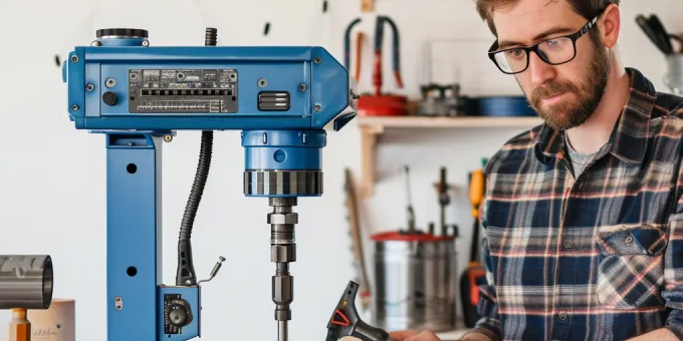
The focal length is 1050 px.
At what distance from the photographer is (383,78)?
348 cm

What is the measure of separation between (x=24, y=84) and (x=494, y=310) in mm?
2045

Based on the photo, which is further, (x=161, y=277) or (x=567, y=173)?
(x=567, y=173)

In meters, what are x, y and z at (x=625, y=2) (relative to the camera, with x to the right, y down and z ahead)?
(0.94, -0.56, 3.45)

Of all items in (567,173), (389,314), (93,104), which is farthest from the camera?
(389,314)

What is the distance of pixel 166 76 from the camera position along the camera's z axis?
1508 mm

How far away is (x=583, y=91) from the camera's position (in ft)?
5.90

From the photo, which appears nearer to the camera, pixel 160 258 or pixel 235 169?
pixel 160 258

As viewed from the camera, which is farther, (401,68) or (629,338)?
(401,68)

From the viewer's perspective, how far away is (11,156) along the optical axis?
3472mm

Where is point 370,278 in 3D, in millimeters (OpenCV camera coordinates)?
(94, 354, 3446)

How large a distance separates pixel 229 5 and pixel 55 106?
66 centimetres

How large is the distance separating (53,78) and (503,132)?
1489 millimetres

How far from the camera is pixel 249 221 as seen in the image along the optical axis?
3.47 metres

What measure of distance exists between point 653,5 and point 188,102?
233 centimetres

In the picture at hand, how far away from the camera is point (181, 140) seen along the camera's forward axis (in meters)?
3.44

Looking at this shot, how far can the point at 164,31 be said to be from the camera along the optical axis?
11.3 feet

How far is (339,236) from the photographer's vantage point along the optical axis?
347cm

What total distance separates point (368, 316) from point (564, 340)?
146 centimetres

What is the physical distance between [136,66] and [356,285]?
18.0 inches

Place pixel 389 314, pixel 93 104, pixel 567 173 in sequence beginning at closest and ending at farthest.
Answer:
1. pixel 93 104
2. pixel 567 173
3. pixel 389 314

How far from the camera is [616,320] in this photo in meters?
1.78

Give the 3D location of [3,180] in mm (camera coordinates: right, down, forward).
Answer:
(-1103, 31, 3471)
